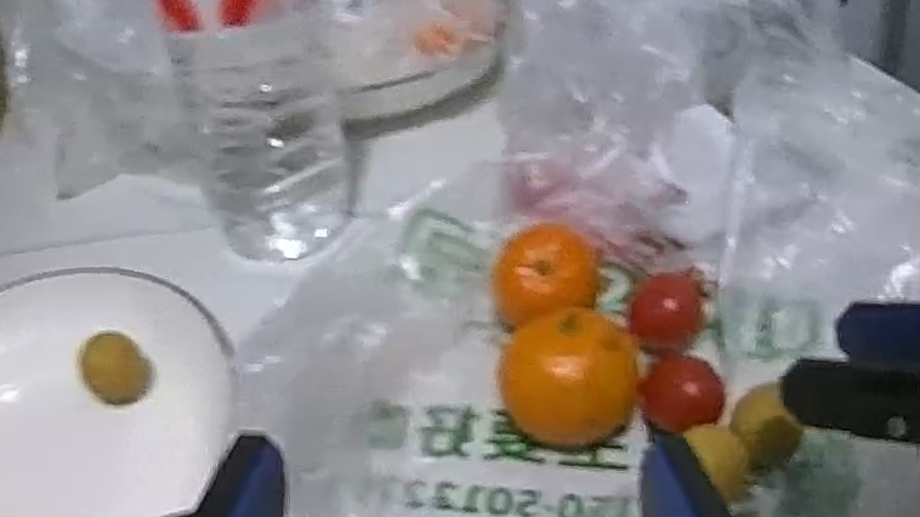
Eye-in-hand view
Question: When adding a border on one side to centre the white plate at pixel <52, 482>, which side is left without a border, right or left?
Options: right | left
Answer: right

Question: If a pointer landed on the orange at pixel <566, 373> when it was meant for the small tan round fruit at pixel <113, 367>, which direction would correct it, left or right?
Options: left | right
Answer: left

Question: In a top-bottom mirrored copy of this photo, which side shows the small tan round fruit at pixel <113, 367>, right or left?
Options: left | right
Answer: left

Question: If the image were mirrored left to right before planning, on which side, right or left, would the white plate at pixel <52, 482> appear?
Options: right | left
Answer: right

